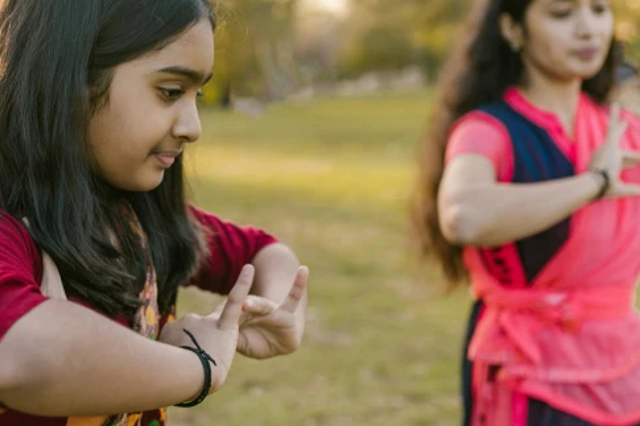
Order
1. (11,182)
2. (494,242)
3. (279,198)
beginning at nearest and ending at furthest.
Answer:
(11,182) < (494,242) < (279,198)

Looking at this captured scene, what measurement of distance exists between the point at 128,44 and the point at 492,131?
1330 mm

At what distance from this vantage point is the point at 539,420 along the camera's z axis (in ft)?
7.65

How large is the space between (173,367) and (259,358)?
0.43 metres

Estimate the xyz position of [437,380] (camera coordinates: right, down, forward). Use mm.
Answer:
(724, 1038, 5382)

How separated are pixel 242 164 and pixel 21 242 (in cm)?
1678

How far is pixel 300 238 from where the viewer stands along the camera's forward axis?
9863mm

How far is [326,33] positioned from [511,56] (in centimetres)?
6433

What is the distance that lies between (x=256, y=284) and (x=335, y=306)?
532 centimetres

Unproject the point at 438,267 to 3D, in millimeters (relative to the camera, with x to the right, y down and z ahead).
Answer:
(397, 183, 2936)

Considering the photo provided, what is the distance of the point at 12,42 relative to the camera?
1354 mm

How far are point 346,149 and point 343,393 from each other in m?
15.7

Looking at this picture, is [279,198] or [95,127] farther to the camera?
[279,198]

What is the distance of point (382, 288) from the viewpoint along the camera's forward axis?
302 inches

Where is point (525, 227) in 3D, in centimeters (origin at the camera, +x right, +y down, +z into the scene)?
(51, 4, 221)

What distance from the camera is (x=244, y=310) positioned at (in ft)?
4.91

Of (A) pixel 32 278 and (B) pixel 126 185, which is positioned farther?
(B) pixel 126 185

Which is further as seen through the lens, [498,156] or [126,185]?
[498,156]

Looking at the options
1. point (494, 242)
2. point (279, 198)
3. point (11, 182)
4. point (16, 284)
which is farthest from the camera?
point (279, 198)

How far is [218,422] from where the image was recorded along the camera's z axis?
4737mm

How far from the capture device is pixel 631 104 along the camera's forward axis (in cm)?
272

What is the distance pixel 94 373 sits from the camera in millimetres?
1057

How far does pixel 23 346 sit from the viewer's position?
1.00m
